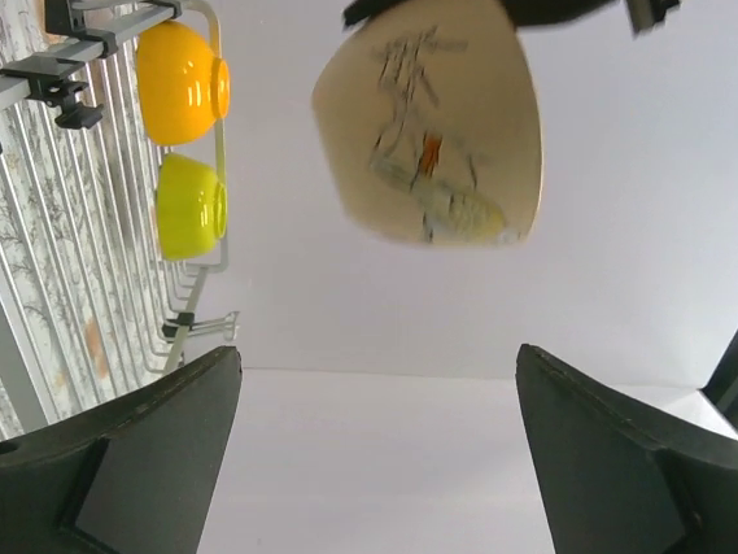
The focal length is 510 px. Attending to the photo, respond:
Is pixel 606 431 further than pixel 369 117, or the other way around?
pixel 369 117

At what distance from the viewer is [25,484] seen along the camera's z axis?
61mm

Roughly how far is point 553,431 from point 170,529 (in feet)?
0.276

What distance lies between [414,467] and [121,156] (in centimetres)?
55.9

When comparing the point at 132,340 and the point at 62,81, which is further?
the point at 132,340

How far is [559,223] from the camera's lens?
2.389ft

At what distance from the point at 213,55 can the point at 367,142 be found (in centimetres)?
35.1

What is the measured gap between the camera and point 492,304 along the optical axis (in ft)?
2.656

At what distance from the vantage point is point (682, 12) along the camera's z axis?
1.882 feet

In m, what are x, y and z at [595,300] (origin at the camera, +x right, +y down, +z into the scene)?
(0.368, 0.038, 0.813)

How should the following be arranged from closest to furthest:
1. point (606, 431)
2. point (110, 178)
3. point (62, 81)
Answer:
point (606, 431)
point (62, 81)
point (110, 178)

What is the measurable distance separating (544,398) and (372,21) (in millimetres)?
133

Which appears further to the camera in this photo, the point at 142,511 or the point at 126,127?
the point at 126,127

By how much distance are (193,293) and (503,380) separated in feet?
1.899

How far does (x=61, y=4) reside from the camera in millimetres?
281

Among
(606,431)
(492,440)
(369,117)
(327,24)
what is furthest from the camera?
(492,440)

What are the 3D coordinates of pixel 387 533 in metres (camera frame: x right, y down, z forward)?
(0.024, 0.335, 0.653)

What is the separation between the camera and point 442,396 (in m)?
0.868

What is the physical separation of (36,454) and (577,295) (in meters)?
0.828

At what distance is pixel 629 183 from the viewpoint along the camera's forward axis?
0.695 m

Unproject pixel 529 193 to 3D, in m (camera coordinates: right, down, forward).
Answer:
(0.052, -0.027, 0.164)

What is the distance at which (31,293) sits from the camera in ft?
1.182

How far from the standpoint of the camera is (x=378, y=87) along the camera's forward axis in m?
0.166
